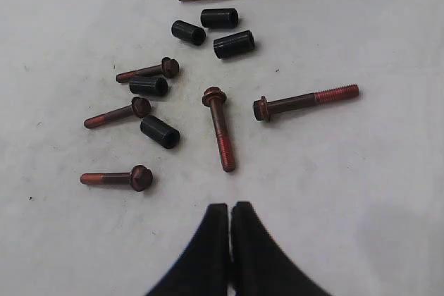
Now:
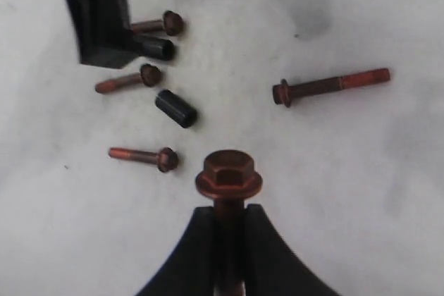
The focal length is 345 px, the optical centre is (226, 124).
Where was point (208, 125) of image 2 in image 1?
[189, 146]
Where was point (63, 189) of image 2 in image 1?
[19, 223]
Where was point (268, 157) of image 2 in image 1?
[245, 171]
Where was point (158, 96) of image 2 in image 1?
[143, 121]
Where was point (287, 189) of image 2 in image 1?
[262, 200]
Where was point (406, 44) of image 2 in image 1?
[368, 70]
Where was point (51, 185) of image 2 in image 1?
[6, 221]
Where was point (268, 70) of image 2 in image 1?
[250, 98]
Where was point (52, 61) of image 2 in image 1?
[50, 105]
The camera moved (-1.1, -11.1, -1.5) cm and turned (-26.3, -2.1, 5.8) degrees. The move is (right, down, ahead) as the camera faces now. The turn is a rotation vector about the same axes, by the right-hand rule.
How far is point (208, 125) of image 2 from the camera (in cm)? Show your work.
Match in image 1: (189, 146)
Lens distortion: small
Without the rotation = (189, 146) rotated by (26.3, 2.1, -5.8) degrees = (194, -16)
Shift in y = -16 - 125 = -141 px
Pixels from centre = -16 - 124 = -140 px
Depth = (focal length × move down - pixels from centre × move ahead) / shift = (345 × (-11.1) - (-140) × (-1.5)) / (-141) = (-3829.5 - 210) / (-141) = -4039.5 / (-141) = 28.6 cm
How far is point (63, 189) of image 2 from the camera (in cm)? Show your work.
Match in image 1: (19, 223)
Lens distortion: small
Without the rotation = (19, 223) rotated by (26.3, 2.1, -5.8) degrees = (45, 80)
Shift in y = 80 - 189 = -109 px
Pixels from centre = 80 - 124 = -44 px
Depth = (focal length × move down - pixels from centre × move ahead) / shift = (345 × (-11.1) - (-44) × (-1.5)) / (-109) = (-3829.5 - 66) / (-109) = -3895.5 / (-109) = 35.7 cm
